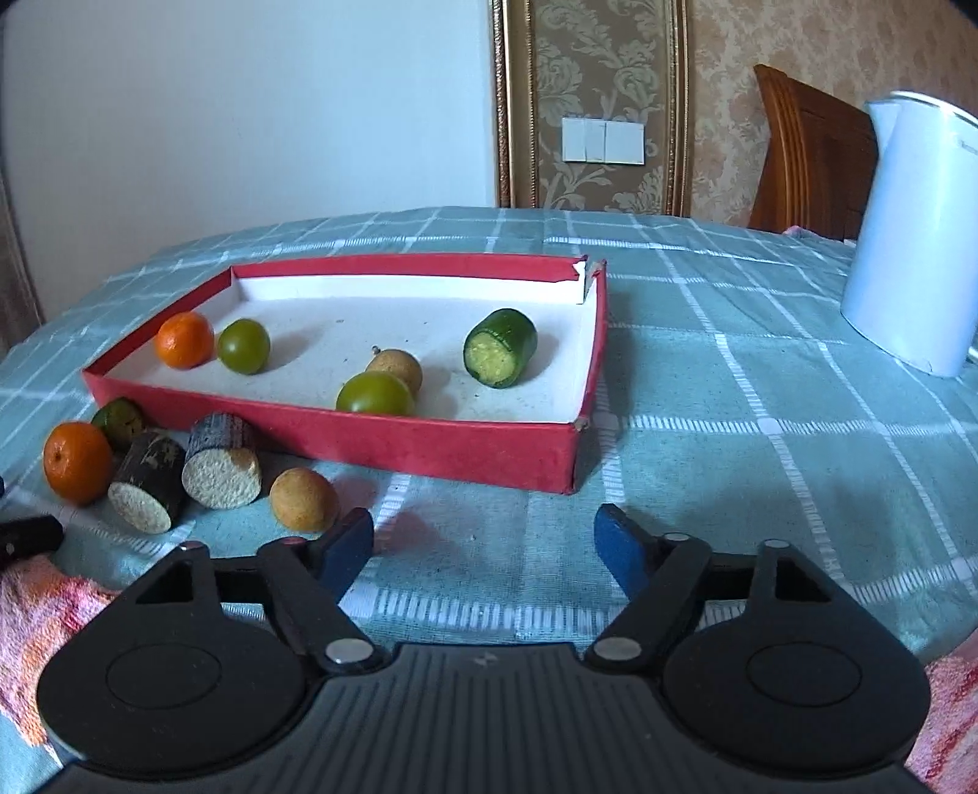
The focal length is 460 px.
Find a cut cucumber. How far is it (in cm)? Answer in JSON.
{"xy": [500, 346], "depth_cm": 22.2}
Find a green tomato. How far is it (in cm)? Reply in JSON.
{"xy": [242, 342], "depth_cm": 24.3}
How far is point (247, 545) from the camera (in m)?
0.16
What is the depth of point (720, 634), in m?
0.06
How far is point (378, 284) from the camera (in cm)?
33.6
